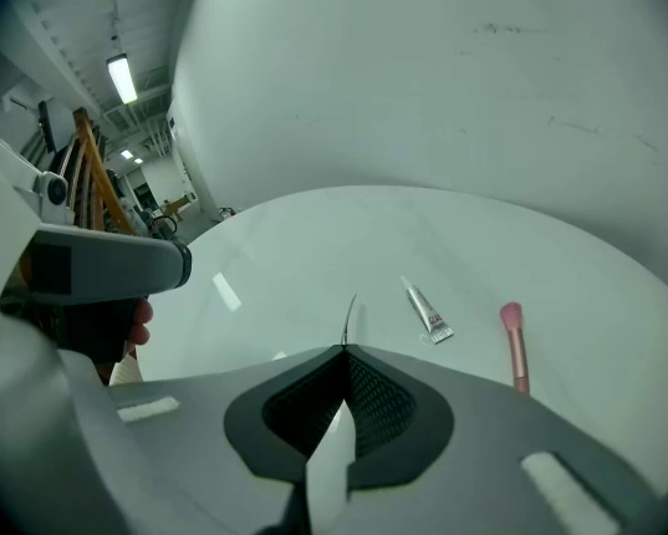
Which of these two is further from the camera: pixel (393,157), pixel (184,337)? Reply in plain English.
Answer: Pixel (393,157) is further.
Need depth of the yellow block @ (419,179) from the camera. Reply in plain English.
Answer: I can't see the yellow block here.
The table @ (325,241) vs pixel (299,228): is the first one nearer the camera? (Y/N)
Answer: Y
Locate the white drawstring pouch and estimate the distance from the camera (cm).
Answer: This photo doesn't show any white drawstring pouch.
